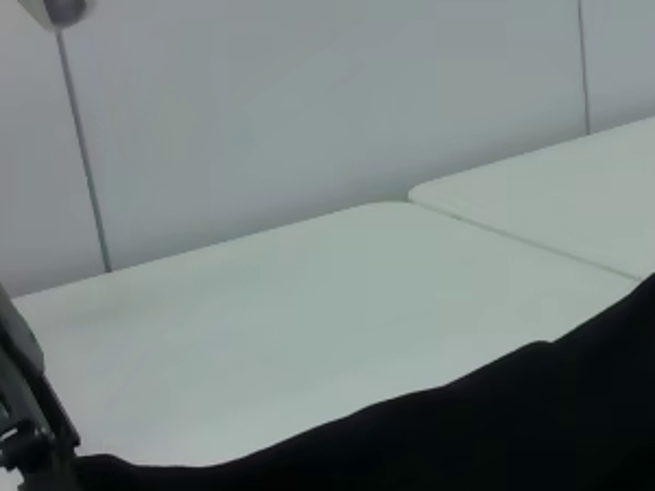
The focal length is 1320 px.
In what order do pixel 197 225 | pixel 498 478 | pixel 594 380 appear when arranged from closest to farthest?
pixel 498 478 < pixel 594 380 < pixel 197 225

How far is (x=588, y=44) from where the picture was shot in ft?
3.31

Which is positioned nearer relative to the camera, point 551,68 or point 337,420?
point 337,420

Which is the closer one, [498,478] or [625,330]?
[498,478]

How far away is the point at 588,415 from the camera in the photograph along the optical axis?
0.55 meters

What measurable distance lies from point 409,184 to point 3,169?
29.2 cm

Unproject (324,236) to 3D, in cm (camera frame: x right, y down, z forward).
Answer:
(-0.2, -0.6, 87.2)

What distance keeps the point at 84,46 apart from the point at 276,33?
0.429 feet

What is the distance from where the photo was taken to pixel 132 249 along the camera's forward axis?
88.3 centimetres

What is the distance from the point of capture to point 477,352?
2.124ft

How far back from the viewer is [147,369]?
2.273 feet

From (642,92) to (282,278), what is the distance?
0.39 m

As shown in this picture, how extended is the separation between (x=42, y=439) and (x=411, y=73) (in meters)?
0.54

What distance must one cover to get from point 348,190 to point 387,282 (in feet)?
0.64

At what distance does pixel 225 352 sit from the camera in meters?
0.70

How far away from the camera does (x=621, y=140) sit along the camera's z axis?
991mm

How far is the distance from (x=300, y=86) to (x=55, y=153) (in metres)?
0.17

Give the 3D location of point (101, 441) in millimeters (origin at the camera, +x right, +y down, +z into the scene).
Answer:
(-104, 91, 616)

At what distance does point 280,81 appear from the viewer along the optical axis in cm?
90.4

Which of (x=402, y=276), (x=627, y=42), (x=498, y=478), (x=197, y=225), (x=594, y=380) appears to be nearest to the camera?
(x=498, y=478)

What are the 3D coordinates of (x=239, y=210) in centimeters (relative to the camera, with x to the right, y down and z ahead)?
(-6.1, -2.4, 91.3)

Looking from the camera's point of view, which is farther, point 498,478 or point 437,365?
point 437,365

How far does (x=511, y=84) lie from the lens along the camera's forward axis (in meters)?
0.99
